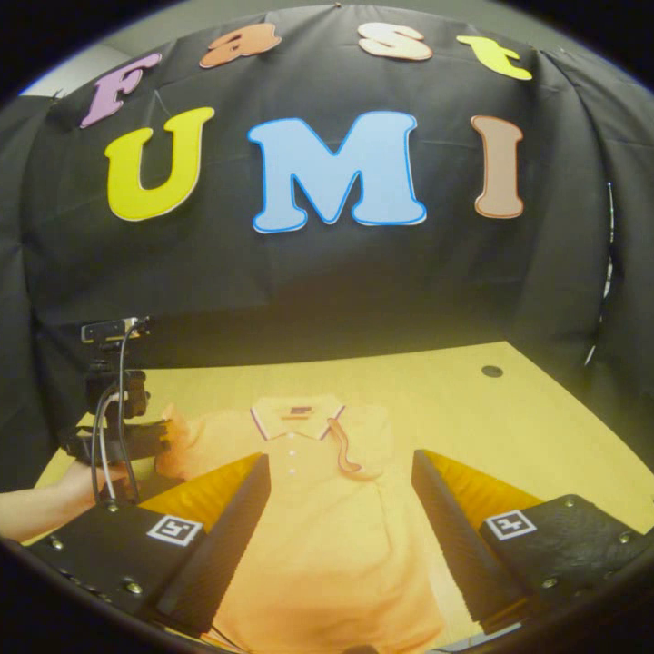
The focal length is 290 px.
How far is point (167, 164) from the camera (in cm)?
46.1
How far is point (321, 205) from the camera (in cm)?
53.3
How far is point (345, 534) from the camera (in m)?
0.277
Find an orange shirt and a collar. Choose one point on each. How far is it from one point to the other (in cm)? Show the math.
Orange shirt: at (326, 514), depth ≈ 30.9 cm
Collar: at (282, 414), depth ≈ 51.5 cm
Offset across the image ≈ 12.9 cm
Depth offset = 51.5 − 30.9 = 20.6 cm
Straight-line distance = √(offset across the image² + depth offset²) = √(12.9² + 20.6²) = 24.3 cm
